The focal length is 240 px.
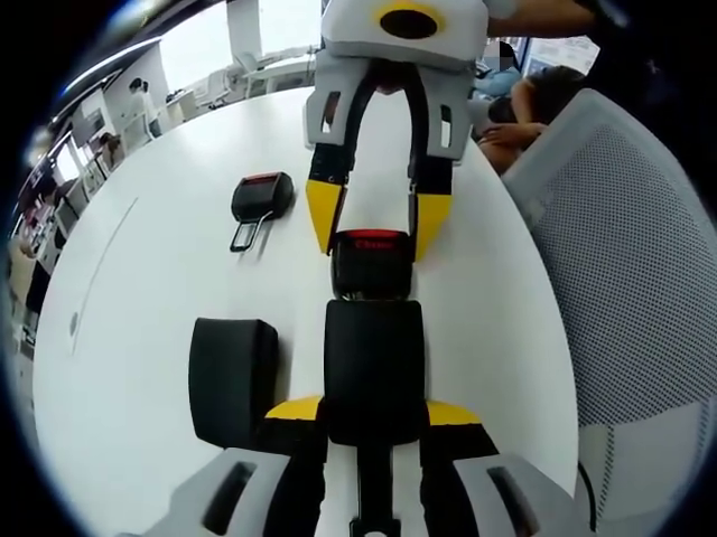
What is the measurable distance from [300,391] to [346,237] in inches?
3.98

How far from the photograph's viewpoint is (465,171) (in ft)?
0.780

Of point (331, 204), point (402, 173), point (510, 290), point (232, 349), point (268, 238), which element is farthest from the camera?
point (402, 173)

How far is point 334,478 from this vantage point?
0.104 metres

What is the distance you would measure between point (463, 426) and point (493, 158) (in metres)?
0.815

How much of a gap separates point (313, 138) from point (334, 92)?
0.109 ft

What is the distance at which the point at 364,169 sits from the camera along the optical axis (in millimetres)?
233

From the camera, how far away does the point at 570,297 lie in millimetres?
165

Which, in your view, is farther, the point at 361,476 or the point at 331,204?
the point at 331,204

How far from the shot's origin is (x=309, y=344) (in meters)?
0.144

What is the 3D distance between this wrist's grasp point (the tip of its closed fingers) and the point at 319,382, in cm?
3.7

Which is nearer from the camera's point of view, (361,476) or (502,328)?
(361,476)

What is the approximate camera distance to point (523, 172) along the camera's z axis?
8.34 inches

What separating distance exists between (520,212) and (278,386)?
29.7 centimetres

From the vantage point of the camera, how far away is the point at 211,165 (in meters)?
0.261

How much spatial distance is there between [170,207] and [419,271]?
1.033 feet

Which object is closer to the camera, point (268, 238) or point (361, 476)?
point (361, 476)

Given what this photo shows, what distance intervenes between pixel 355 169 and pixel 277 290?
0.510ft

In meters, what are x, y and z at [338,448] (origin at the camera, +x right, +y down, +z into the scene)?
(-0.016, 0.094, 0.114)

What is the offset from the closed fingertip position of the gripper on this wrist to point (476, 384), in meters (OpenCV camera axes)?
(0.066, 0.004, 0.015)

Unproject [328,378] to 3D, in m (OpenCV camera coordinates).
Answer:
(-0.018, 0.044, 0.107)

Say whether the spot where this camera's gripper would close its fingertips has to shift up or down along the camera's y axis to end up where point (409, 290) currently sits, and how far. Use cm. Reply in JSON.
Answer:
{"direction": "up", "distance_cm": 5.6}

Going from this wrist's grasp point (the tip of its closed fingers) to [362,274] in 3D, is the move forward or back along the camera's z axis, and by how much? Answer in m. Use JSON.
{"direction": "forward", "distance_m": 0.029}

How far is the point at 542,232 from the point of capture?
20.0cm

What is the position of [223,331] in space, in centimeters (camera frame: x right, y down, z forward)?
(-8.2, 2.6, 11.6)

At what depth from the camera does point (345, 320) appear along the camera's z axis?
0.386 feet

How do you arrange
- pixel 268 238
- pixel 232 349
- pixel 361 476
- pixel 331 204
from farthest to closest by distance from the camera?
pixel 268 238 → pixel 331 204 → pixel 232 349 → pixel 361 476
